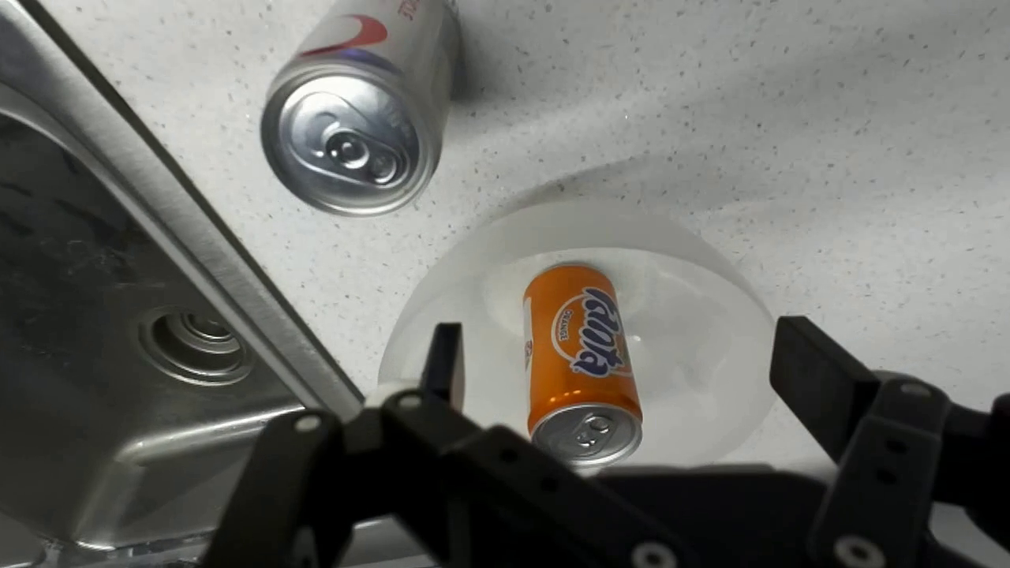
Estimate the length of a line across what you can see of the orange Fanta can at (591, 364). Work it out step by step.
True size ~ 5.3 cm
Opposite edges: (526, 367), (630, 363)
Size in pixels = sqrt((630 - 526)**2 + (367 - 363)**2) = 104 px
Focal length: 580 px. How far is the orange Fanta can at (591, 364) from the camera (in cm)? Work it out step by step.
Depth = focal length * true size / size in pixels = 580 * 5.3 / 104 = 29.6 cm
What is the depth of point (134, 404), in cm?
62.5
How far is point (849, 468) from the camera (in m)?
0.084
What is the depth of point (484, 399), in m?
0.381
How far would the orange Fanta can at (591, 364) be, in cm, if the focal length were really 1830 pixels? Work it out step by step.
Depth = focal length * true size / size in pixels = 1830 * 5.3 / 104 = 93.3 cm
